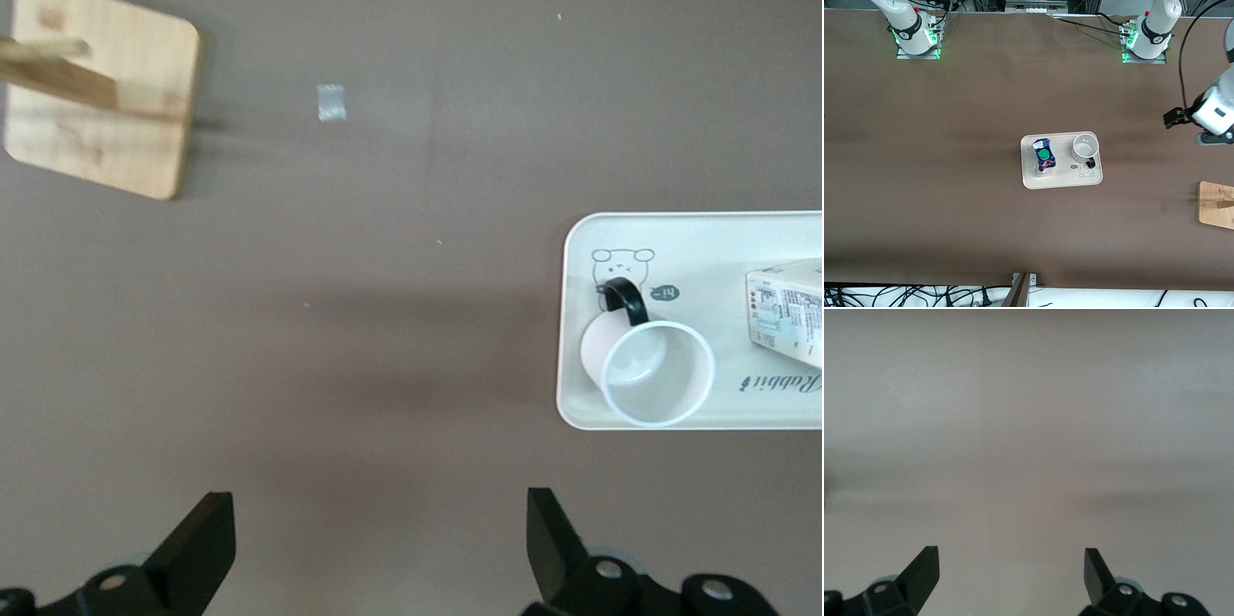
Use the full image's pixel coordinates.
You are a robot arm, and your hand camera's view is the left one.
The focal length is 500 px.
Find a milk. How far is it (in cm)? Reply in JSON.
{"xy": [787, 309], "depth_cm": 43.0}
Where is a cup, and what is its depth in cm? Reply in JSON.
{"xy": [654, 373], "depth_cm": 49.5}
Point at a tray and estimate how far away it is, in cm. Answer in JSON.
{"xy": [579, 322], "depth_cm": 48.5}
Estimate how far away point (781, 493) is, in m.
0.520
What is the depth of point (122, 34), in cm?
43.7
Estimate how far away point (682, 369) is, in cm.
47.4
